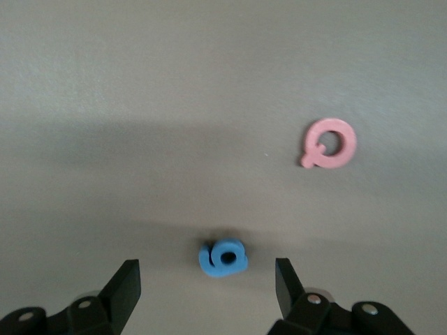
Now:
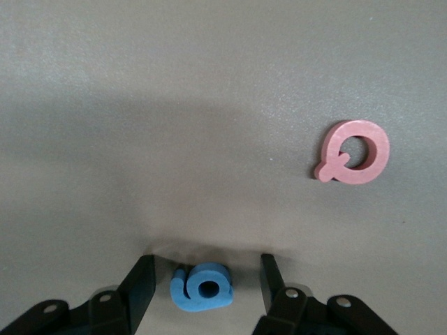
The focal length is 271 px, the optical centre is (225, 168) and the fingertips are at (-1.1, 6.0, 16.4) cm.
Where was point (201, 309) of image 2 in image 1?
[224, 274]
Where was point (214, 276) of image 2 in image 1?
[232, 248]
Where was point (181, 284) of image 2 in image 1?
[207, 255]
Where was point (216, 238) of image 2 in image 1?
[231, 219]
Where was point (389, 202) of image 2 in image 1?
[363, 180]
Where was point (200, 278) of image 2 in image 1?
[221, 250]
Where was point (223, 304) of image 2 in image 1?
[240, 269]
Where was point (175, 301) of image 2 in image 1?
[204, 269]
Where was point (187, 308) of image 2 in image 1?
[213, 274]
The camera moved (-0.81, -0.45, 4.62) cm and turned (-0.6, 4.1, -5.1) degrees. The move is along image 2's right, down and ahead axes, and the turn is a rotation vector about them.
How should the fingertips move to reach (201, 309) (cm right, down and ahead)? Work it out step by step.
Match in image 1: (224, 274)
Lens distortion: small
Without the rotation = (224, 274) rotated by (0.6, -4.1, 5.1) degrees = (195, 270)
Disparity in y = 270 − 309 = -39 px
Pixels from centre = 270 − 168 = 102 px
Depth = (focal length × move down − pixels from centre × move ahead) ÷ disparity = (271 × (-0.45) − 102 × 4.62) ÷ (-39) = (-121.95 − 471.24) ÷ (-39) = -593.19 ÷ (-39) = 15.2 cm
Right of the camera = (x − centre x) × depth ÷ focal length = (201 − 225) × 15.2 ÷ 271 = -1.3 cm
Down from the camera = (y − centre y) × depth ÷ focal length = (309 − 168) × 15.2 ÷ 271 = 7.9 cm
Offset = (right, down, depth) − fingertips = (-1.3, 7.9, 15.2) − (-1.1, 6.0, 16.4) = (-0.2, 1.9, -1.2) cm
Between the fingers? no
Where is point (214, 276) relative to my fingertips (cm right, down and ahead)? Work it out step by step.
Match in image 1: (232, 248)
Lens distortion: small
Without the rotation = (232, 248) rotated by (0.6, -4.1, 5.1) degrees = (206, 244)
Disparity in y = 244 − 276 = -32 px
Pixels from centre = 244 − 168 = 76 px
Depth = (focal length × move down − pixels from centre × move ahead) ÷ disparity = (271 × (-0.45) − 76 × 4.62) ÷ (-32) = (-121.95 − 351.12) ÷ (-32) = -473.07 ÷ (-32) = 14.8 cm
Right of the camera = (x − centre x) × depth ÷ focal length = (214 − 225) × 14.8 ÷ 271 = -0.6 cm
Down from the camera = (y − centre y) × depth ÷ focal length = (276 − 168) × 14.8 ÷ 271 = 5.9 cm
Offset = (right, down, depth) − fingertips = (-0.6, 5.9, 14.8) − (-1.1, 6.0, 16.4) = (0.5, -0.1, -1.6) cm
Between the fingers? yes
